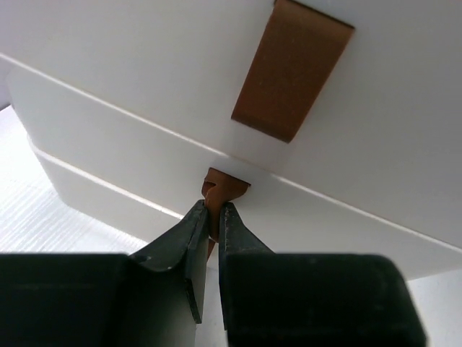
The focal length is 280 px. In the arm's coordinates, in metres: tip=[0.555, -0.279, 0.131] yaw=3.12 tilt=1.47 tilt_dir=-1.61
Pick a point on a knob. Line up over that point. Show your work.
Knob: pixel (227, 184)
Where the gripper would land: (215, 208)
Error right in the picture: about 0.001 m
Error up in the picture: about 0.001 m
Picture right, in the arm's axes = (cos(yaw), sin(yaw)) = (cos(3.12), sin(3.12)) = (-1.000, 0.022)
Picture up, in the arm's axes = (-sin(yaw), cos(yaw)) = (-0.022, -1.000)
Move = error right * picture right + error up * picture up = 0.001 * (-1.000, 0.022) + 0.001 * (-0.022, -1.000) = (-0.001, -0.001) m
Target = tip + move = (0.555, -0.279) + (-0.001, -0.001) = (0.554, -0.280) m
Distance to move = sqrt((-0.001)^2 + (-0.001)^2) = 0.001 m
Already lined up (within 0.02 m)? 0.001 < 0.02, so yes
